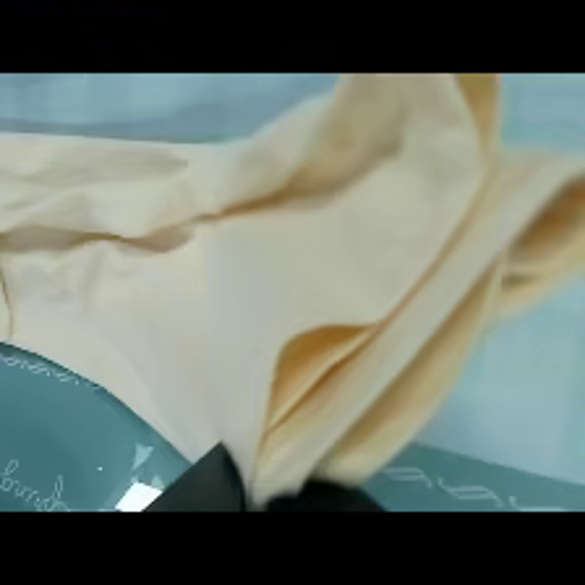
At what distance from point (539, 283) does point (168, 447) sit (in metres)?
0.269

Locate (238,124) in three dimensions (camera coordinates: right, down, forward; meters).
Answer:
(-0.008, -0.111, 0.328)

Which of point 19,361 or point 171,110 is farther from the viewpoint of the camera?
point 19,361

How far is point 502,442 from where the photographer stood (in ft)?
0.915

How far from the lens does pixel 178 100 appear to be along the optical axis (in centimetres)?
34.7

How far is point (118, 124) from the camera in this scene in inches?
14.93

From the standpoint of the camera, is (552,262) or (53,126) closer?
(552,262)

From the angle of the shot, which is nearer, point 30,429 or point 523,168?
point 523,168

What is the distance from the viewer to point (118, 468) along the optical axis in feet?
1.515

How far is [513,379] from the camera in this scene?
27.0cm

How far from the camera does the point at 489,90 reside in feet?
0.833

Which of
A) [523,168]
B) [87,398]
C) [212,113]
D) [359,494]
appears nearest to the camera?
[359,494]

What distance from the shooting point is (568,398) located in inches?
10.18

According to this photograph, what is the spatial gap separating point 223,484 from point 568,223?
0.188 meters

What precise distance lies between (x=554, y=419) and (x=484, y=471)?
0.043m

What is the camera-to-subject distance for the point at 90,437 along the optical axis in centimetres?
47.4

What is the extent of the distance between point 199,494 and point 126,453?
0.331m

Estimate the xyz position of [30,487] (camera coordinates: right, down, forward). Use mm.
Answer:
(-201, 144, 537)

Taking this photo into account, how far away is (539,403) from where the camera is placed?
266 millimetres

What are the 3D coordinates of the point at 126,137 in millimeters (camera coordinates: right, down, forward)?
(-81, -119, 378)

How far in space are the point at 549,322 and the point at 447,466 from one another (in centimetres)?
8.7

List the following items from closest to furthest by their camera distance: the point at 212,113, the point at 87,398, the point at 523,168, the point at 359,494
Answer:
the point at 359,494 < the point at 523,168 < the point at 212,113 < the point at 87,398

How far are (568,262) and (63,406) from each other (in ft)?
1.253
